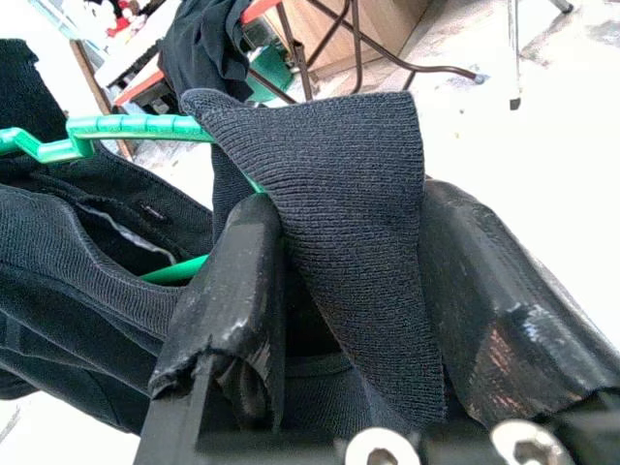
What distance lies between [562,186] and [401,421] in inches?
39.79

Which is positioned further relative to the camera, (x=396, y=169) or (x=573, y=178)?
(x=573, y=178)

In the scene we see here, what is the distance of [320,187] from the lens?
0.272 ft

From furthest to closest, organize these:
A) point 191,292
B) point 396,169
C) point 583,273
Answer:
point 583,273
point 396,169
point 191,292

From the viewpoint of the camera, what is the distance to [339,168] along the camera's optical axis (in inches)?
3.27

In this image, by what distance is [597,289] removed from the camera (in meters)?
0.771

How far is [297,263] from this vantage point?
87 millimetres

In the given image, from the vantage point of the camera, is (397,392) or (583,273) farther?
(583,273)

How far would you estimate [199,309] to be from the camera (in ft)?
0.200

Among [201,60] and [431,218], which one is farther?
[201,60]

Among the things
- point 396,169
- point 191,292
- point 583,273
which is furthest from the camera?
point 583,273

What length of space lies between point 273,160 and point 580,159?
3.529ft

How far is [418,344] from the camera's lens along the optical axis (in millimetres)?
87

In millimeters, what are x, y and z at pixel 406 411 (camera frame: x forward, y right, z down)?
(93, 23, 44)

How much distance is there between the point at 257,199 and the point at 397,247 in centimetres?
3.2

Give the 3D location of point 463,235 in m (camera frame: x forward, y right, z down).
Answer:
(0.067, 0.027, 0.001)

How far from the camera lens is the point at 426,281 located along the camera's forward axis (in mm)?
82

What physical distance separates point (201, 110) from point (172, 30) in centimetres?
98.3

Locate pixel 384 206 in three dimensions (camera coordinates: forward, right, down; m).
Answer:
(0.085, 0.016, -0.005)

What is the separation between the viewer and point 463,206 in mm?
73

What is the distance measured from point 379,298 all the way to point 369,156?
1.23 inches

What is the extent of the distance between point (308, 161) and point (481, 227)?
0.120 ft

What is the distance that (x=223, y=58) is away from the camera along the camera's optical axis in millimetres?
845
